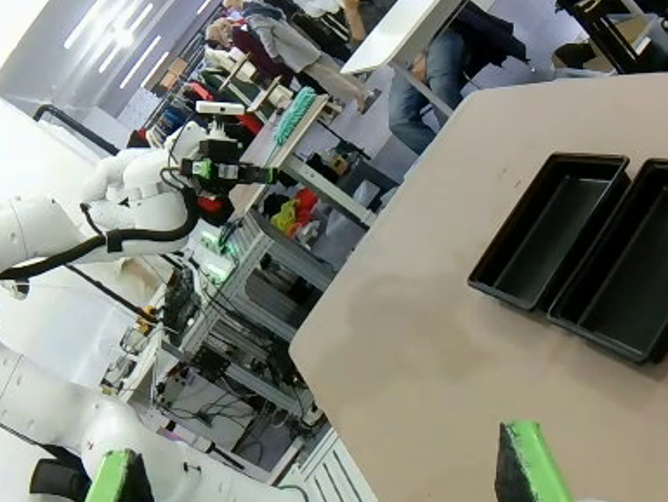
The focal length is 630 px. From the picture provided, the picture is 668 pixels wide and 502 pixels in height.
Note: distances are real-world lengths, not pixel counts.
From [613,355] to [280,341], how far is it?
98.35 inches

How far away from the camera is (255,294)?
2853mm

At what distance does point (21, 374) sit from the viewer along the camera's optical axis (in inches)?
33.21

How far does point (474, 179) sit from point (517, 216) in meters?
0.23

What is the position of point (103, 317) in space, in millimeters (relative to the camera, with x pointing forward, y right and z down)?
(2734, -1059, 293)

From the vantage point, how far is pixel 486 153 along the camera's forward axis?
0.94 meters

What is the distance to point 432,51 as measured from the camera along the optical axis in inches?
107.20

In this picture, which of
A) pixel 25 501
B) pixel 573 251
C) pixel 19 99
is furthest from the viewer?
pixel 19 99

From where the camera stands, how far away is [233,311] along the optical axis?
2.75 metres

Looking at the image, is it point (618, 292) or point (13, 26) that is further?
point (13, 26)

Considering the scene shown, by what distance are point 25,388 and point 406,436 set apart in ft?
1.86

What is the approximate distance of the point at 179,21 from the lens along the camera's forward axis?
671.6 centimetres

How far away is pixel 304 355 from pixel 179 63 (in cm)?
642.0

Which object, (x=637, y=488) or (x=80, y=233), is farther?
(x=80, y=233)

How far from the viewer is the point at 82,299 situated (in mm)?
2712

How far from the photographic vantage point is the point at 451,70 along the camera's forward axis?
272.1 centimetres

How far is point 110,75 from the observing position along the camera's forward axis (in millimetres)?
6548

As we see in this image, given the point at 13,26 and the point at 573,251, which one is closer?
the point at 573,251

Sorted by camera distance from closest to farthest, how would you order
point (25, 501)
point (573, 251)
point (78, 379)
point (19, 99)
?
1. point (573, 251)
2. point (78, 379)
3. point (25, 501)
4. point (19, 99)

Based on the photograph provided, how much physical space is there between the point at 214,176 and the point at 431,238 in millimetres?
347

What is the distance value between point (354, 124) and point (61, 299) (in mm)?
3341

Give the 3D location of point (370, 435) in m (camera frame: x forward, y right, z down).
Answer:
(0.743, 0.044, 0.224)

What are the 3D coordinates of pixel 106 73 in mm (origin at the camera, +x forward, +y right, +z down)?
(6392, -2485, -1950)
